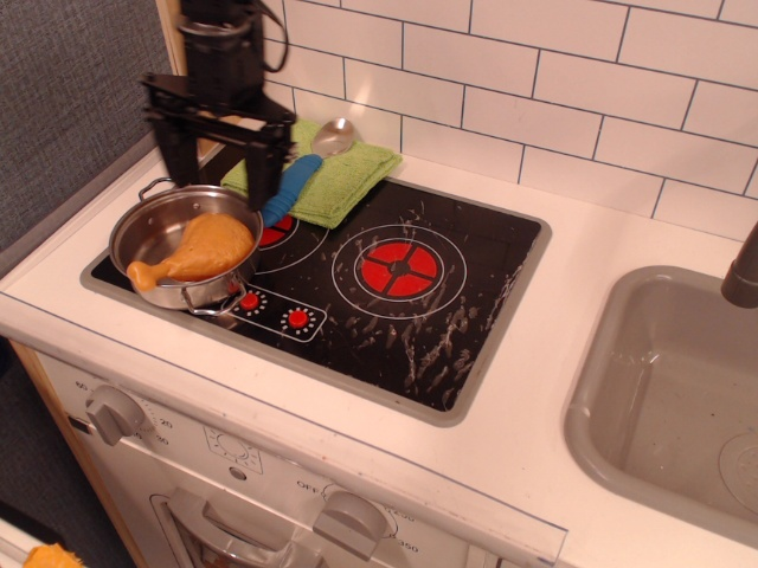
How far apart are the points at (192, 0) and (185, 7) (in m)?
0.006
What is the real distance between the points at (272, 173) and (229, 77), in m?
0.070
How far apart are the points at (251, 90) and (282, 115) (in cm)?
3.5
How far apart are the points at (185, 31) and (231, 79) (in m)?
0.036
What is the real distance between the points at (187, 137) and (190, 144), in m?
0.005
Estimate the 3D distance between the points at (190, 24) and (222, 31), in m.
0.019
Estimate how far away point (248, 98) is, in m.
0.426
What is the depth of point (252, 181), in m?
0.434
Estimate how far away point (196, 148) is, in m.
0.470
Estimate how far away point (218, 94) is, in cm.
41.0
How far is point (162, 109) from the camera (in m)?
0.438
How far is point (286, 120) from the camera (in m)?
0.410
